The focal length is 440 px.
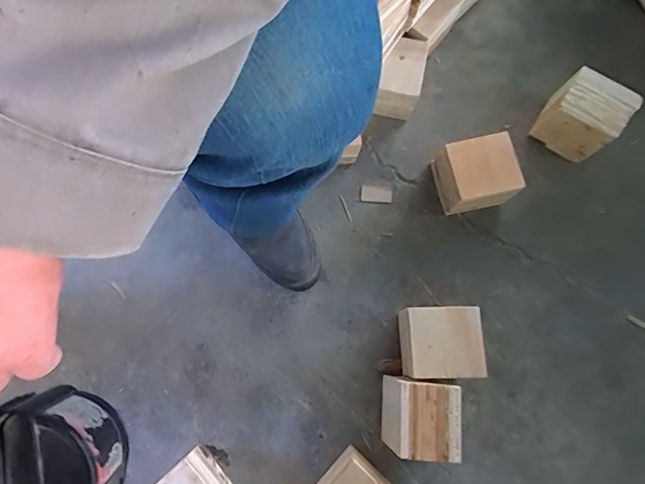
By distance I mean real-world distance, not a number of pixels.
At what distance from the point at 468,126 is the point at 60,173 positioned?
71.7 cm

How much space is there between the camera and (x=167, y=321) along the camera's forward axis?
0.654 m

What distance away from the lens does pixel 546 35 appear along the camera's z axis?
0.868m

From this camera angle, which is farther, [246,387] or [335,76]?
[246,387]

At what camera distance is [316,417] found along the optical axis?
2.115 ft

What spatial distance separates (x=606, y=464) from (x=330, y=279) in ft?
1.539

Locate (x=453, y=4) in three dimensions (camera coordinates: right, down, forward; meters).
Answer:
(0.210, -0.382, 0.733)

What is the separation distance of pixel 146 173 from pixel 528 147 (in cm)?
74.1

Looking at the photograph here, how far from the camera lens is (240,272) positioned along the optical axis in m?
0.676

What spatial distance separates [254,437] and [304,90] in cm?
55.3

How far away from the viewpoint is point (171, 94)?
0.586ft

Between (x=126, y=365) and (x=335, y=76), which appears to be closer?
(x=335, y=76)

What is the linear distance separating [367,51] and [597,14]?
0.847 m

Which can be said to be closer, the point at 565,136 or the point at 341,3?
the point at 341,3

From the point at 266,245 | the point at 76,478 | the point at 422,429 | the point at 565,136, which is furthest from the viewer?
the point at 565,136

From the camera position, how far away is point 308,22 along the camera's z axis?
0.214 metres

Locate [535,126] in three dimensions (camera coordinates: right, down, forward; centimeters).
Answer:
(35.4, -19.3, 77.2)

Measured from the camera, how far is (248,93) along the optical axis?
0.722 feet

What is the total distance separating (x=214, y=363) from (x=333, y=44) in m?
0.538

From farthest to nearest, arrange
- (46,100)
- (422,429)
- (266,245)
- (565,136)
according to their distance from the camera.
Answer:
(565,136), (266,245), (422,429), (46,100)

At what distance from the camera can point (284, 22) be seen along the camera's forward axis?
20.8 centimetres

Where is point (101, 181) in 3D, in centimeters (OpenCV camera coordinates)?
(-8.6, -2.4, 16.7)

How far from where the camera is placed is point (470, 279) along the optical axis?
0.712 meters
